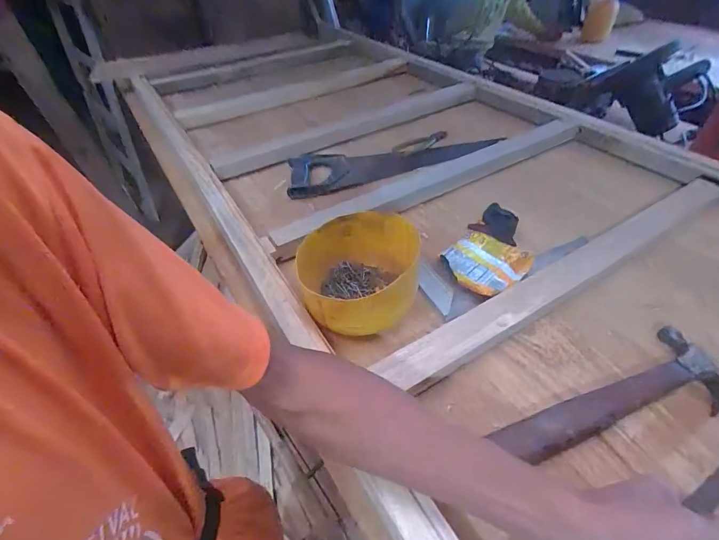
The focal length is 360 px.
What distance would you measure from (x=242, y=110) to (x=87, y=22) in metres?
1.385

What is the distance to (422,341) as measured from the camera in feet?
1.422

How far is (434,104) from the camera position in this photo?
94.6 centimetres

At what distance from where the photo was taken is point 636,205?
64.2 centimetres

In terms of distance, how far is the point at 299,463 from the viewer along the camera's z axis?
1347 mm

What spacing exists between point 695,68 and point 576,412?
1058 mm

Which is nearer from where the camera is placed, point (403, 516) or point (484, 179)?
point (403, 516)

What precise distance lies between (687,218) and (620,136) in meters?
0.253

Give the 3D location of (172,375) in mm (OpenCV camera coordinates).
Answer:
(-133, 75, 258)

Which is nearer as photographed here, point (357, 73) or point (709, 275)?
point (709, 275)

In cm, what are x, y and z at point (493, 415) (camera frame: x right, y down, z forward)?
(15.0, 16.3, 40.7)

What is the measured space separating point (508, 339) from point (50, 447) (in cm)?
45.5

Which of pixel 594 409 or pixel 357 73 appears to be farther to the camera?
pixel 357 73

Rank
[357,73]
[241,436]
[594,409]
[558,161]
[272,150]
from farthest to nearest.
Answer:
[241,436] → [357,73] → [272,150] → [558,161] → [594,409]

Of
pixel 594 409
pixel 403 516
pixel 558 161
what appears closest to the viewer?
pixel 403 516

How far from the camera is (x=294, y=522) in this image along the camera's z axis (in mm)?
1262

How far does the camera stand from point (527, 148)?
2.412 ft

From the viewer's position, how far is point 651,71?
1.032 metres

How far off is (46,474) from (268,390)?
15.5cm

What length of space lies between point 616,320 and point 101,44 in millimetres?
2372

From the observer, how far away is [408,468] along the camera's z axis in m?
0.292

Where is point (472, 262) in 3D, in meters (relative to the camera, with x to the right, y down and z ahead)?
(0.168, -0.011, 0.540)

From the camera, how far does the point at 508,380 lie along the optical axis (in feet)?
1.430
